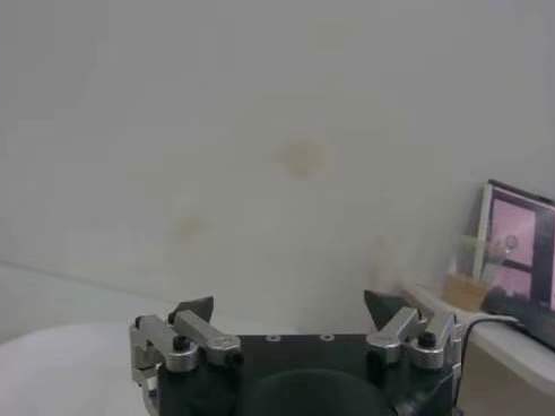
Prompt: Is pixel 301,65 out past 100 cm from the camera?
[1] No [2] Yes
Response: 1

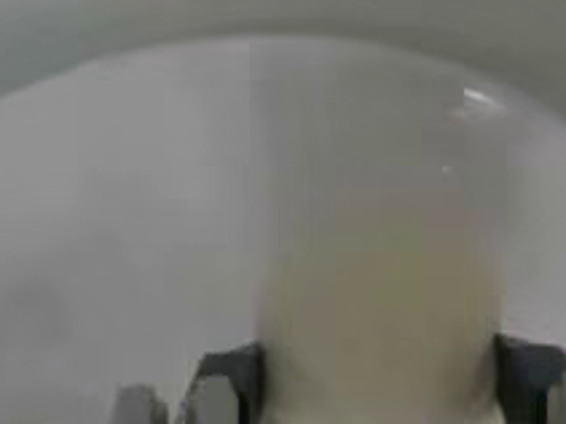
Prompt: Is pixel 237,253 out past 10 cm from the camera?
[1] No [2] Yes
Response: 2

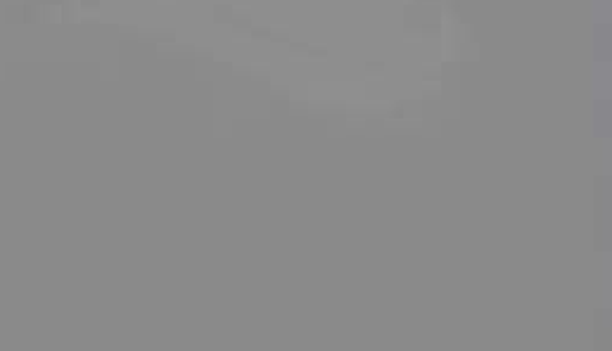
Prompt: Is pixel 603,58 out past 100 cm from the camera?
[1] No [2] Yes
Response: 1

